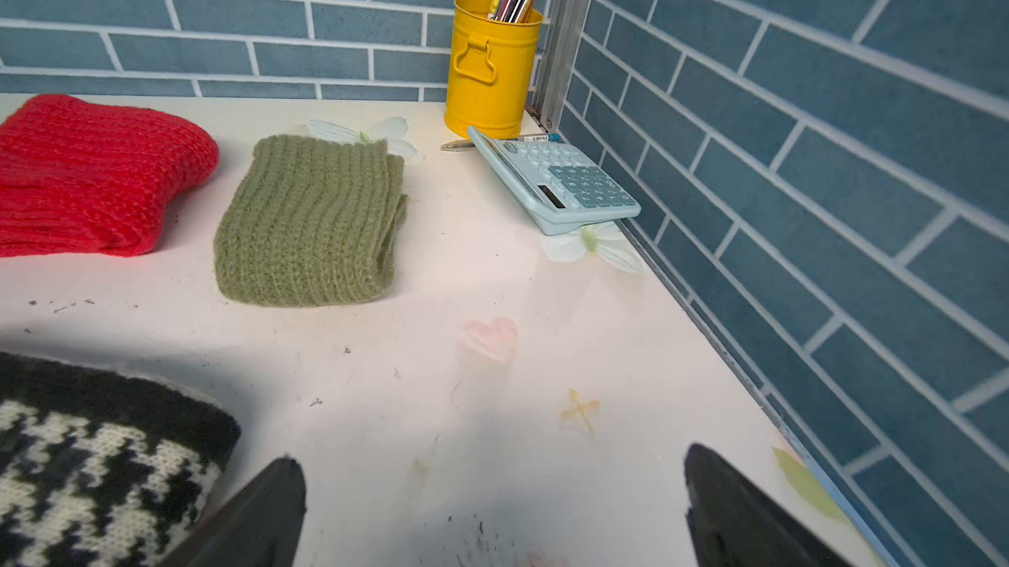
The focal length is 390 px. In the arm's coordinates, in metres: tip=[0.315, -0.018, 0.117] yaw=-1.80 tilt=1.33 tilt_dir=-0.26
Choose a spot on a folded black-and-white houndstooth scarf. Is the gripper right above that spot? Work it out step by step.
Folded black-and-white houndstooth scarf: pixel (38, 463)
Spot straight below the gripper: below the image
Gap right in the image ≈ -0.144 m
Gap up in the image ≈ 0.016 m
Image right, in the arm's axes = (cos(yaw), sin(yaw)) = (cos(-1.80), sin(-1.80)) = (-0.227, -0.974)
Image up, in the arm's axes = (-sin(yaw), cos(yaw)) = (0.974, -0.227)
Move = gap right × image right + gap up × image up = -0.144 × (-0.227, -0.974) + 0.016 × (0.974, -0.227) = (0.048, 0.137) m
New position = tip + move = (0.315, -0.018) + (0.048, 0.137) = (0.363, 0.119) m
Distance to move = √(0.048² + 0.137²) = 0.145 m
Lined up (within 0.02 m)? 0.145 ≥ 0.02, so no
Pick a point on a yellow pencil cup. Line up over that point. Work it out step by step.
Yellow pencil cup: pixel (491, 69)
Spot straight below the gripper: below the image
Gap right in the image ≈ 0.011 m
Gap up in the image ≈ 0.373 m
Image right, in the arm's axes = (cos(yaw), sin(yaw)) = (cos(-1.80), sin(-1.80)) = (-0.227, -0.974)
Image up, in the arm's axes = (-sin(yaw), cos(yaw)) = (0.974, -0.227)
Move = gap right × image right + gap up × image up = 0.011 × (-0.227, -0.974) + 0.373 × (0.974, -0.227) = (0.361, -0.095) m
New position = tip + move = (0.315, -0.018) + (0.361, -0.095) = (0.676, -0.113) m
Distance to move = √(0.361² + (-0.095)²) = 0.373 m
Already lined up (within 0.02 m)? 0.373 ≥ 0.02, so no
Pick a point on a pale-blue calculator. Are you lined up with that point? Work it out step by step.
Pale-blue calculator: pixel (561, 185)
Spot straight below the gripper: below the image
Gap right in the image ≈ 0.085 m
Gap up in the image ≈ 0.270 m
Image right, in the arm's axes = (cos(yaw), sin(yaw)) = (cos(-1.80), sin(-1.80)) = (-0.227, -0.974)
Image up, in the arm's axes = (-sin(yaw), cos(yaw)) = (0.974, -0.227)
Move = gap right × image right + gap up × image up = 0.085 × (-0.227, -0.974) + 0.270 × (0.974, -0.227) = (0.244, -0.144) m
New position = tip + move = (0.315, -0.018) + (0.244, -0.144) = (0.559, -0.162) m
Distance to move = √(0.244² + (-0.144)²) = 0.283 m
Lined up (within 0.02 m)? 0.283 ≥ 0.02, so no
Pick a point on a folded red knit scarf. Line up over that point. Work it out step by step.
Folded red knit scarf: pixel (55, 171)
Spot straight below the gripper: below the image
Gap right in the image ≈ -0.252 m
Gap up in the image ≈ 0.164 m
Image right, in the arm's axes = (cos(yaw), sin(yaw)) = (cos(-1.80), sin(-1.80)) = (-0.227, -0.974)
Image up, in the arm's axes = (-sin(yaw), cos(yaw)) = (0.974, -0.227)
Move = gap right × image right + gap up × image up = -0.252 × (-0.227, -0.974) + 0.164 × (0.974, -0.227) = (0.217, 0.208) m
New position = tip + move = (0.315, -0.018) + (0.217, 0.208) = (0.532, 0.190) m
Distance to move = √(0.217² + 0.208²) = 0.301 m
Already lined up (within 0.02 m)? 0.301 ≥ 0.02, so no
